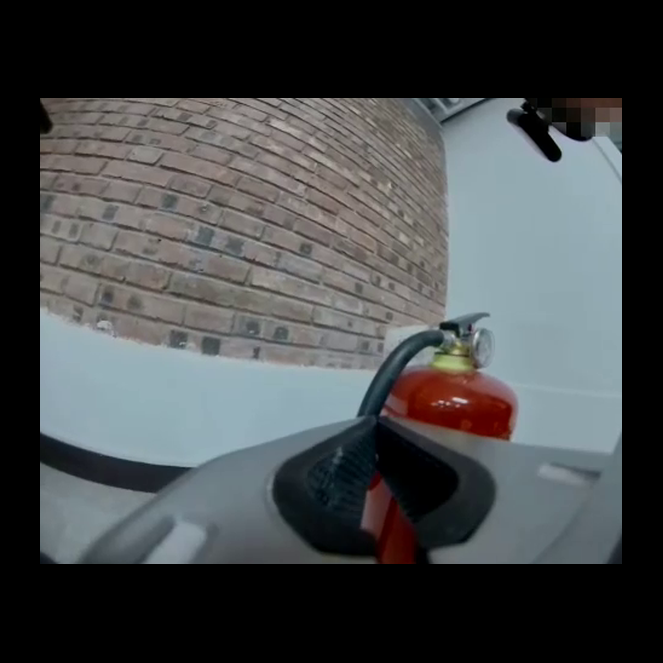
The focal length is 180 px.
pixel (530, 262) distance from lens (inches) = 18.6
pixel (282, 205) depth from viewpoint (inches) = 17.2
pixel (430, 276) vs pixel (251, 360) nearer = pixel (251, 360)
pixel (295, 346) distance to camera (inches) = 18.8
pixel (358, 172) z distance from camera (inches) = 21.2
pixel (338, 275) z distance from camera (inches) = 20.8
